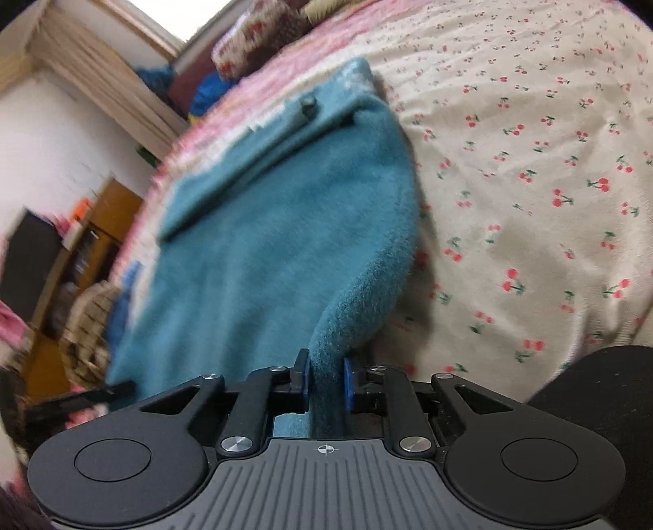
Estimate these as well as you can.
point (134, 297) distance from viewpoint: 20.4 in.
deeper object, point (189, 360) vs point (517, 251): Point (189, 360).
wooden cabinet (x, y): (102, 228)
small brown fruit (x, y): Can't see any small brown fruit.
